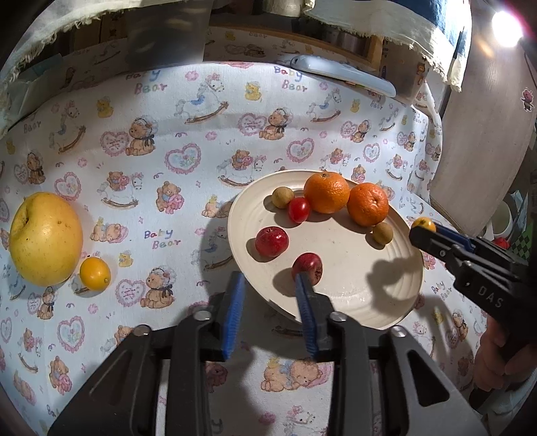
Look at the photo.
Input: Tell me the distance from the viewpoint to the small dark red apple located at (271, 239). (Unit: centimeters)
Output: 16.3 cm
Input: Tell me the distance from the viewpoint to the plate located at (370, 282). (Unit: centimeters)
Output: 16.6 cm
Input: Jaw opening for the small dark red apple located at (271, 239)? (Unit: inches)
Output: 1.1 in
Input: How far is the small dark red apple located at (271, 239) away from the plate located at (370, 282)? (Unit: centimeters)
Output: 9.9 cm
